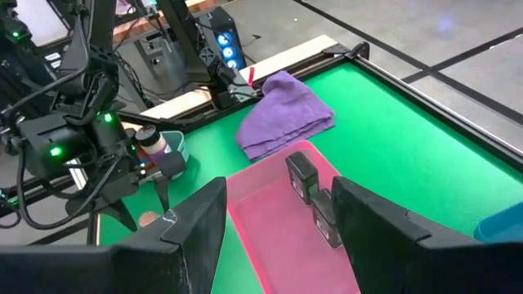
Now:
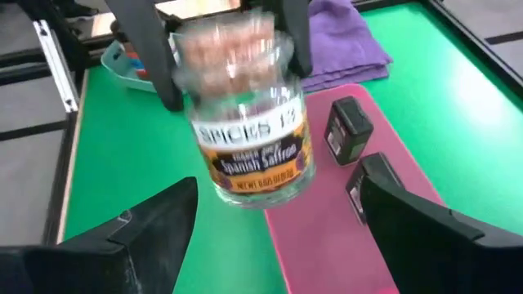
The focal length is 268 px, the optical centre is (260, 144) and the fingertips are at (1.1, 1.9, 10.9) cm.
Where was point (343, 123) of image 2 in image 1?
[295, 173]
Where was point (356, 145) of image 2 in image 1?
[310, 187]
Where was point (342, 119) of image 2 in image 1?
[294, 170]
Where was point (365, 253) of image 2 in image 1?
[336, 272]
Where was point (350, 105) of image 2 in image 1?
[298, 158]
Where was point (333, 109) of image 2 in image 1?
[287, 163]
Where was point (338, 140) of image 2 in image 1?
[299, 186]
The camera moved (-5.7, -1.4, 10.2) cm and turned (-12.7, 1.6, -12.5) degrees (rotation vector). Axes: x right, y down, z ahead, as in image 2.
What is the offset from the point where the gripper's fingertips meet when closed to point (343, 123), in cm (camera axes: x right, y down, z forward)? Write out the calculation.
Match in image 1: (295, 173)
Lens distortion: small
With the camera's turn undone = (295, 173) rotated by (12.7, -1.6, 12.5) degrees = (287, 120)
Parallax in x = 287 - 343 = -56 px
Pixels from centre = 287 - 260 = 27 px
Depth = (focal length · move right - pixels from centre · move ahead) / parallax = (268 · (-5.7) - 27 · 10.2) / (-56) = (-1527.6 - 275.4) / (-56) = -1803 / (-56) = 32.2 cm
Right of the camera = (x - centre x) · depth / focal length = (343 - 260) · 32.2 / 268 = 10.0 cm
Down from the camera = (y - centre y) · depth / focal length = (123 - 144) · 32.2 / 268 = -2.5 cm
From the fingertips = (right, down, depth) - fingertips = (10.0, -2.5, 32.2) - (1.1, 1.9, 10.9) = (8.9, -4.4, 21.3) cm
Between the fingers? no
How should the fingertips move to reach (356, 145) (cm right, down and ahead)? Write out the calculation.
Match in image 1: (310, 187)
Lens distortion: small
With the camera's turn undone = (310, 187) rotated by (12.7, -1.6, 12.5) degrees = (298, 136)
Parallax in x = 298 - 356 = -58 px
Pixels from centre = 298 - 260 = 38 px
Depth = (focal length · move right - pixels from centre · move ahead) / parallax = (268 · (-5.7) - 38 · 10.2) / (-58) = (-1527.6 - 387.6) / (-58) = -1915.2 / (-58) = 33.0 cm
Right of the camera = (x - centre x) · depth / focal length = (356 - 260) · 33.0 / 268 = 11.8 cm
Down from the camera = (y - centre y) · depth / focal length = (145 - 144) · 33.0 / 268 = 0.1 cm
From the fingertips = (right, down, depth) - fingertips = (11.8, 0.1, 33.0) - (1.1, 1.9, 10.9) = (10.7, -1.8, 22.1) cm
Between the fingers? no
